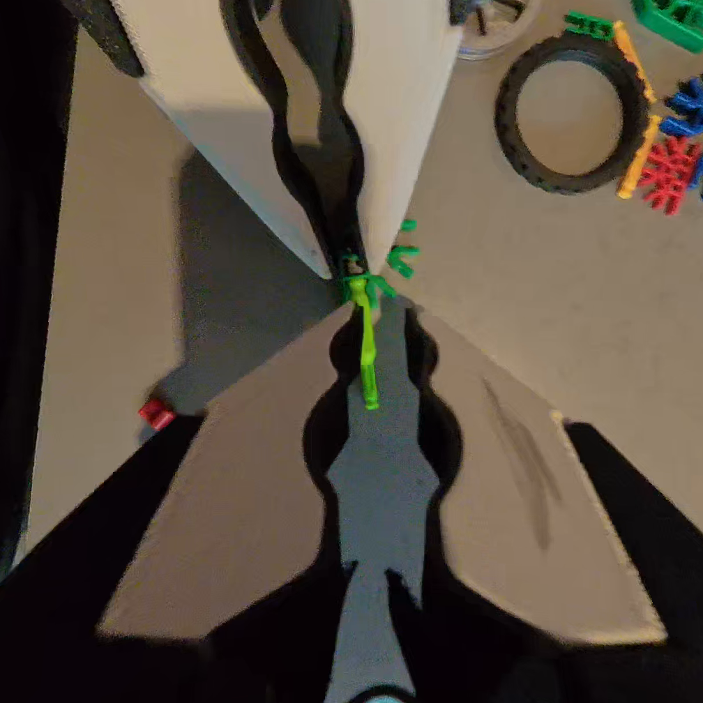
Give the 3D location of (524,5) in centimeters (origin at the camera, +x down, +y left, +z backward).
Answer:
(-9.9, -5.0, -16.2)

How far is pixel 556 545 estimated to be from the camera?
0.235 feet

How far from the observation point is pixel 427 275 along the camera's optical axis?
0.17m

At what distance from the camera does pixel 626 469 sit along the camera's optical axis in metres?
0.08

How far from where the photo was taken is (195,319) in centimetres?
16.5

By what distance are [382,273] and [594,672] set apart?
0.12 m

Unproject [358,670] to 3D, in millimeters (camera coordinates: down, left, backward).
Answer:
(95, -3, -163)

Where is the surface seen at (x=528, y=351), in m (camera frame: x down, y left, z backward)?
(0.000, -0.054, -0.166)

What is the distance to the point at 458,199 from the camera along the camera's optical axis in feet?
0.55

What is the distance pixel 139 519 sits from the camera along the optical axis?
78 mm

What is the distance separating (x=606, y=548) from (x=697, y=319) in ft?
0.41

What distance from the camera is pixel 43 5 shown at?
9.58 inches

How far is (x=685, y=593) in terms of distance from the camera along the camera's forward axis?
0.06 m

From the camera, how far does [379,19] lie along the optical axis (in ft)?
0.35
